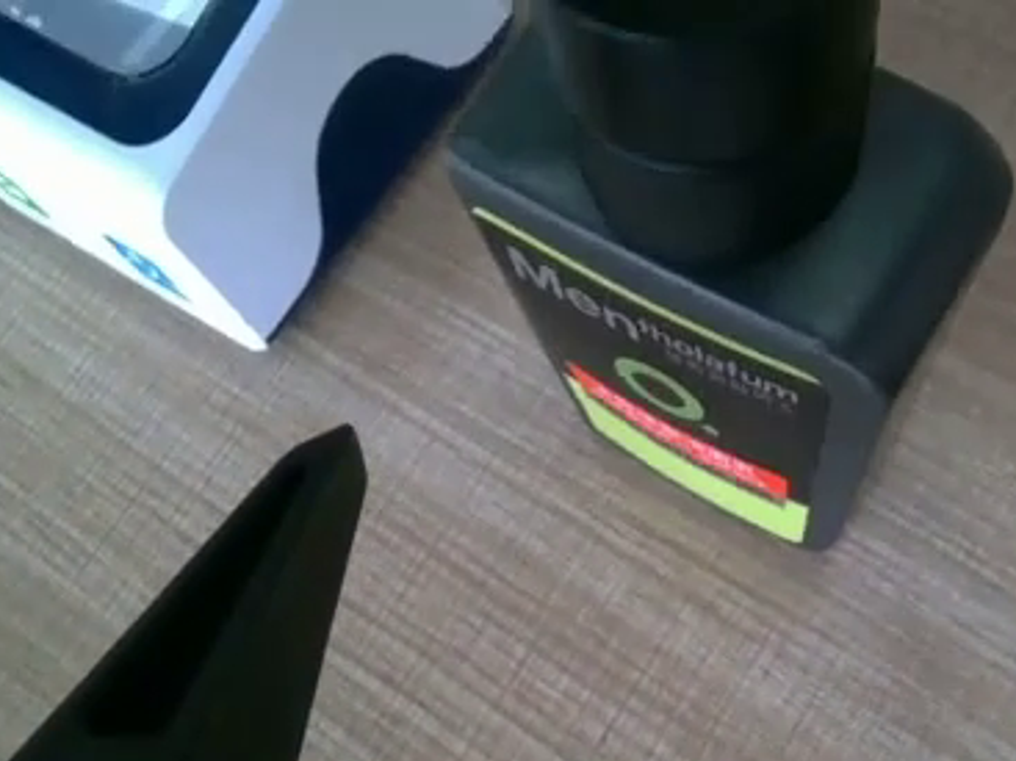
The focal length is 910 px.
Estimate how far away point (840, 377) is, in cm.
9.5
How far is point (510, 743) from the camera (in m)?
0.188
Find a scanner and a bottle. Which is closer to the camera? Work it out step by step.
Scanner: at (150, 112), depth ≈ 16.8 cm
Bottle: at (718, 250), depth ≈ 9.2 cm
Compare the depths: 9.2 < 16.8
Closer to the camera: bottle
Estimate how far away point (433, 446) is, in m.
0.206
